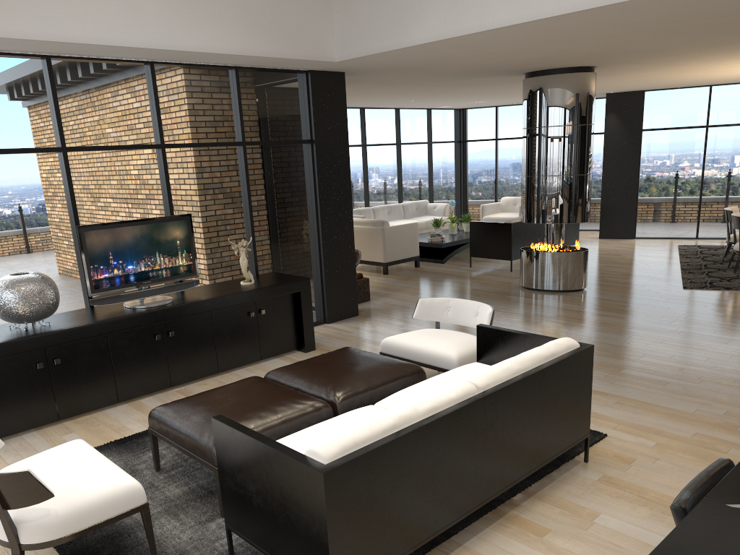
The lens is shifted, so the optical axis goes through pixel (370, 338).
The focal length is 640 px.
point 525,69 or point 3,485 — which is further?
point 525,69

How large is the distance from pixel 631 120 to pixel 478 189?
3.77 metres

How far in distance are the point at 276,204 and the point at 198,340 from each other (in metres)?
1.91

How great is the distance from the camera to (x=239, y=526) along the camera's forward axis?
2.97 metres

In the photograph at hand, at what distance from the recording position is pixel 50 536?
2821 millimetres

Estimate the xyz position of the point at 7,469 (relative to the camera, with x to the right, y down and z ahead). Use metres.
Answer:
(-1.83, 0.66, 3.22)

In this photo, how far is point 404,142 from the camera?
13406mm

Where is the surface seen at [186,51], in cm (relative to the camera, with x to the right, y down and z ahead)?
(-149, -232, 516)

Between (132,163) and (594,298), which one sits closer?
(132,163)

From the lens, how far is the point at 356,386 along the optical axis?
4.07 m

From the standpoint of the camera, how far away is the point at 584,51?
6.34 meters

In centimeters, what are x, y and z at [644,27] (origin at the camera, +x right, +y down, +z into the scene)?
(221, -250, 513)

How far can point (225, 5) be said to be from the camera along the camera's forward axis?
5288mm

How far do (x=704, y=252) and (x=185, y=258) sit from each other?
875cm

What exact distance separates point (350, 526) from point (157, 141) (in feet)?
14.7

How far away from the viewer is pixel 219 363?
5.77 meters

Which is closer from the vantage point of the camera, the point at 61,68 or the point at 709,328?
the point at 61,68

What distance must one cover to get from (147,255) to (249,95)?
6.79 ft

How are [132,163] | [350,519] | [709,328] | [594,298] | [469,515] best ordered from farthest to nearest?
[594,298], [709,328], [132,163], [469,515], [350,519]

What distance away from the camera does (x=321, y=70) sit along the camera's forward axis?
6.72m

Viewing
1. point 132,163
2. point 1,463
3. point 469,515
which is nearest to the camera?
point 469,515

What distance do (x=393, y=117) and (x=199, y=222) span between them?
7.99 metres

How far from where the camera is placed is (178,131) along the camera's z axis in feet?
19.2
